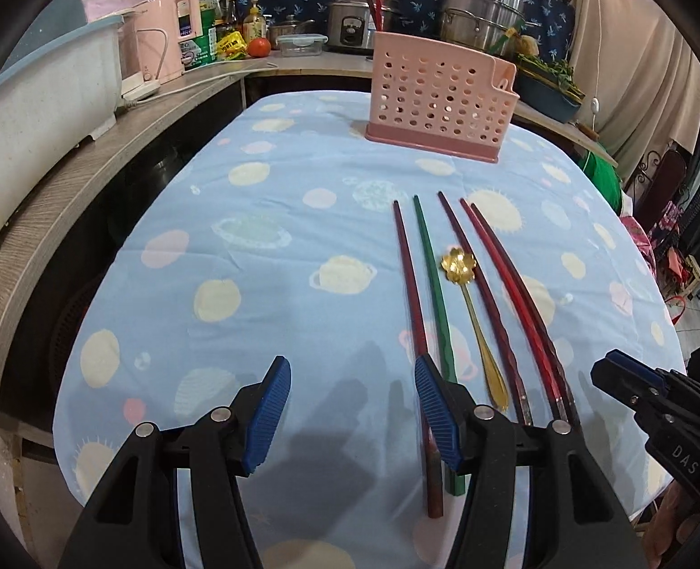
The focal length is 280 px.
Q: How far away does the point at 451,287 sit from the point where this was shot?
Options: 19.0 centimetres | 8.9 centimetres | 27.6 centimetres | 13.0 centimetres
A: 19.0 centimetres
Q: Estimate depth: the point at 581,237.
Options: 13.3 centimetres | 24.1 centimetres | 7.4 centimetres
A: 24.1 centimetres
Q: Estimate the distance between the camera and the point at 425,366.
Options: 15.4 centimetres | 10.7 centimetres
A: 10.7 centimetres
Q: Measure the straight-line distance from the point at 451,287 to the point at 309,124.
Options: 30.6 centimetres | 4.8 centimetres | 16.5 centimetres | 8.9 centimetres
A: 30.6 centimetres
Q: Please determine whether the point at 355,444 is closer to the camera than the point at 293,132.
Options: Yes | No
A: Yes
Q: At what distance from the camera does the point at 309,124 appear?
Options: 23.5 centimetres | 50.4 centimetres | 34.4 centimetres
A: 34.4 centimetres
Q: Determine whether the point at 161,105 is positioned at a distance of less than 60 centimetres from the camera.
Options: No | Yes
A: Yes
